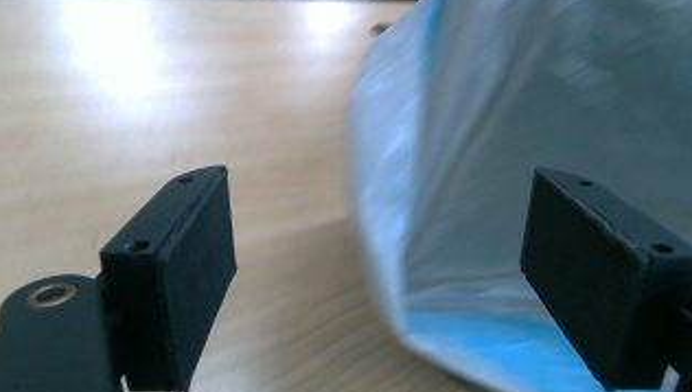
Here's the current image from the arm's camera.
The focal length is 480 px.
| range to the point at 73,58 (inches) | 14 |
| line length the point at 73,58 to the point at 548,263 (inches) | 15 |
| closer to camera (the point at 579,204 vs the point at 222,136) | point at 579,204 |
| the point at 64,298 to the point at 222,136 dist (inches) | 11 |
